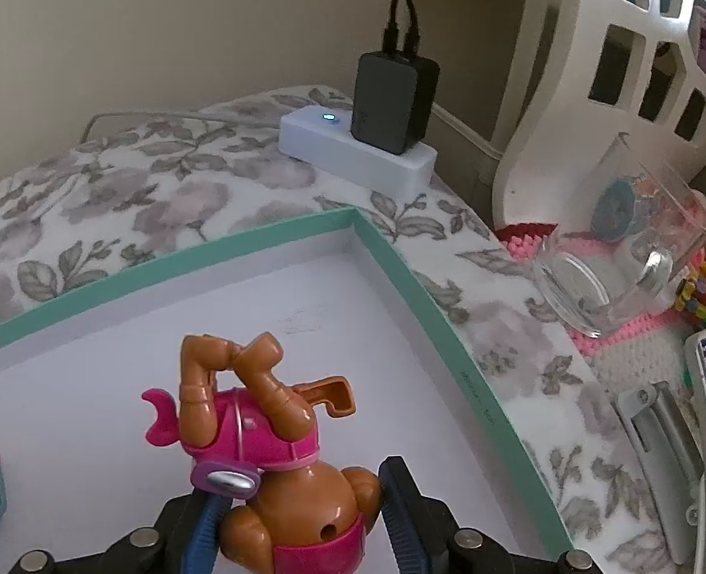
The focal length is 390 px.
Query: I'd like the distance from the camera to the surface at 477,499.
a) 13.6 cm b) 25.1 cm c) 46.1 cm
Result: a
Query: distance from camera to the surface at 432,281?
a) 12.9 cm b) 7.6 cm c) 21.7 cm
Result: c
Query: Need the closer of the surface at 324,281 and the surface at 504,517 to the camera.
a) the surface at 324,281 b) the surface at 504,517
Result: b
Query: Which sits in front relative to the camera, the surface at 113,531 or the surface at 584,328?
a) the surface at 584,328 b) the surface at 113,531
Result: b
Query: How far from the camera would you say the surface at 591,463 is?
a) 25.5 cm b) 15.3 cm
Result: b
Query: Quick check: how far is the surface at 324,281 from the surface at 432,281?
a) 6.1 cm b) 3.2 cm c) 11.9 cm
Result: a
Query: What's the straight distance from the surface at 584,328 over to the surface at 113,531?
a) 14.0 cm b) 3.6 cm c) 7.1 cm d) 27.7 cm
Result: d
Query: Estimate the real-world distance between the surface at 591,463 and the surface at 477,499.
a) 0.8 cm b) 7.2 cm c) 1.6 cm d) 3.4 cm
Result: b
